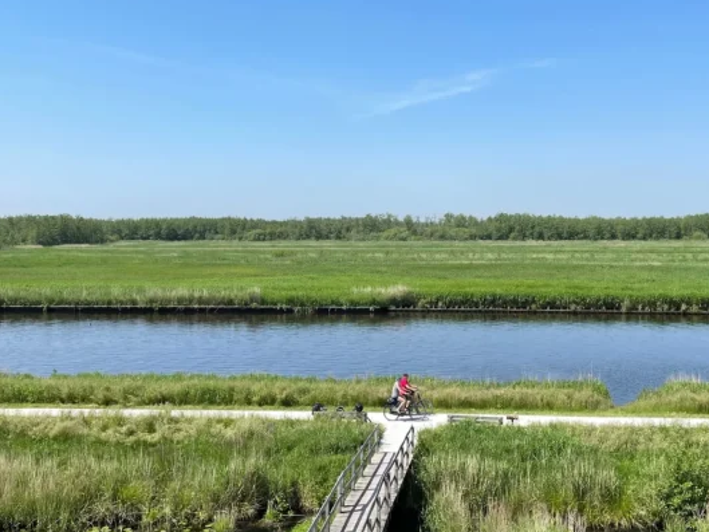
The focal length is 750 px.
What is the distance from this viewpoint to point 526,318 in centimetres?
6286

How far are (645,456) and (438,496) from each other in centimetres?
701

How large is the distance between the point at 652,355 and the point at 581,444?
84.3ft

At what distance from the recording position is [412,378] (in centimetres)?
3701

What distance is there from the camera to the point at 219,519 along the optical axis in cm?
1849

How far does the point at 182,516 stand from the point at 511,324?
4284cm

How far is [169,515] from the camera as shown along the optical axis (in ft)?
64.9

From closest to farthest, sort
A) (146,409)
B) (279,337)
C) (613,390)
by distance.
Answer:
(146,409) < (613,390) < (279,337)

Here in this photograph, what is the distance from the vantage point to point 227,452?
23079 mm

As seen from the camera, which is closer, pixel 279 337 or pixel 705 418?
pixel 705 418

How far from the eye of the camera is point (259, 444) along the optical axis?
23.5 m

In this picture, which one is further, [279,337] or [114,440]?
[279,337]

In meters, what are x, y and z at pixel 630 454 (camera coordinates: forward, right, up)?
(22.29, 8.38, -5.74)

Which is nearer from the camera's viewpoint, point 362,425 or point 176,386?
point 362,425

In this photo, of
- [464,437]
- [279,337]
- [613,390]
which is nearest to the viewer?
[464,437]

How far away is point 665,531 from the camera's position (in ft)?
60.4

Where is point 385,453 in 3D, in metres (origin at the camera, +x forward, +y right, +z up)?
(22.35, 0.94, -5.58)

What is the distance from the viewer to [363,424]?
25.3 m

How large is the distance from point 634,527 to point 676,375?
21636 millimetres

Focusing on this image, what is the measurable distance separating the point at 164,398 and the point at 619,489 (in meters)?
19.0

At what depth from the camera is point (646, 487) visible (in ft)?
63.9

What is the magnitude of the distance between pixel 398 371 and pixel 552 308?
29710mm

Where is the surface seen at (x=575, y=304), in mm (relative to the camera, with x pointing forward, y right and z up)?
(65444, 19729, -3497)
